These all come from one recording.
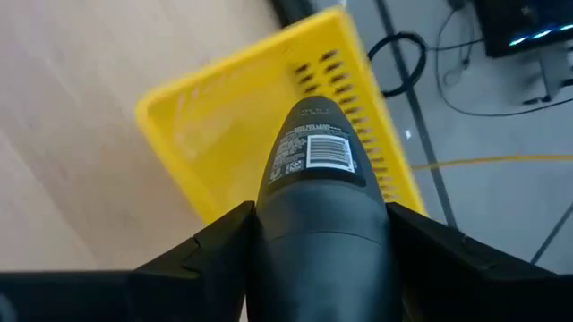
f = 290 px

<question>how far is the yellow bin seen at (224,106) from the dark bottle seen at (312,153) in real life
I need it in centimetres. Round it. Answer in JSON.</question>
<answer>{"value_cm": 10}</answer>
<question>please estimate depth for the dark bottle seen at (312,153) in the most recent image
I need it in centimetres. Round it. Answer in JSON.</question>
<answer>{"value_cm": 9}</answer>
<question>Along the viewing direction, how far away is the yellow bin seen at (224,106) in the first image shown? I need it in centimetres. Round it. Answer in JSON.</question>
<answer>{"value_cm": 17}</answer>
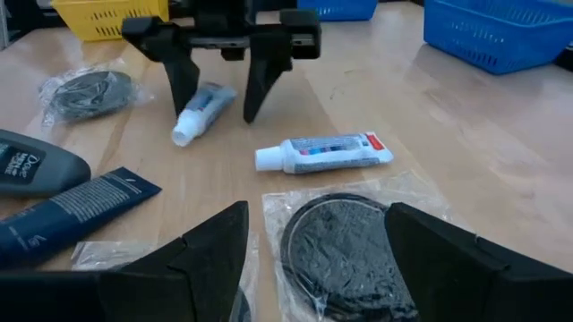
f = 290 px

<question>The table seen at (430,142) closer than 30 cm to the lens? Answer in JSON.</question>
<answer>{"value": true}</answer>
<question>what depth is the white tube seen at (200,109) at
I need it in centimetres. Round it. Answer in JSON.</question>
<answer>{"value_cm": 25}</answer>
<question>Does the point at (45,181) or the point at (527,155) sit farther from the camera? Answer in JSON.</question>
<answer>{"value": "point at (527,155)"}</answer>
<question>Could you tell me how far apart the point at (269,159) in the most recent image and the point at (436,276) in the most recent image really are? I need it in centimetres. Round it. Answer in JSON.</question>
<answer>{"value_cm": 14}</answer>
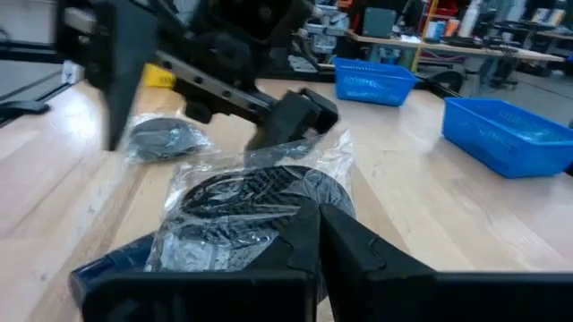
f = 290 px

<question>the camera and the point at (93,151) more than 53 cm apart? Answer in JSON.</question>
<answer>{"value": false}</answer>
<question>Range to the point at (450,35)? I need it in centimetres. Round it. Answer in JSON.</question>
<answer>{"value_cm": 242}</answer>
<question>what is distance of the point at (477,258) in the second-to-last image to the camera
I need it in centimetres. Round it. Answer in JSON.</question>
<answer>{"value_cm": 6}</answer>
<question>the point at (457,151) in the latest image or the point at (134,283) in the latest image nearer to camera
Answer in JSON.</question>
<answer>{"value": "point at (134,283) in the latest image"}</answer>
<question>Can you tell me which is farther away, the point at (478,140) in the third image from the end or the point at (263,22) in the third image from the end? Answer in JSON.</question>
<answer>{"value": "point at (478,140) in the third image from the end"}</answer>
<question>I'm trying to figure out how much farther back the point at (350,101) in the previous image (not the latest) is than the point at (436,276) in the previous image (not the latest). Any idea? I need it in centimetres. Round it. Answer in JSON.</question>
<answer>{"value_cm": 22}</answer>
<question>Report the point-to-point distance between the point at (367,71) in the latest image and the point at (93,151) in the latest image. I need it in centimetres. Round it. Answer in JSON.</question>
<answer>{"value_cm": 52}</answer>
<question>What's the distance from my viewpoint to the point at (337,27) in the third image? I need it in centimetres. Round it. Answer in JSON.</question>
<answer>{"value_cm": 203}</answer>
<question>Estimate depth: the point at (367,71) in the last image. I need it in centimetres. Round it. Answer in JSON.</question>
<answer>{"value_cm": 62}</answer>
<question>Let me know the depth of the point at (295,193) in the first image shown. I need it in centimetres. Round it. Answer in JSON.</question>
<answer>{"value_cm": 8}</answer>
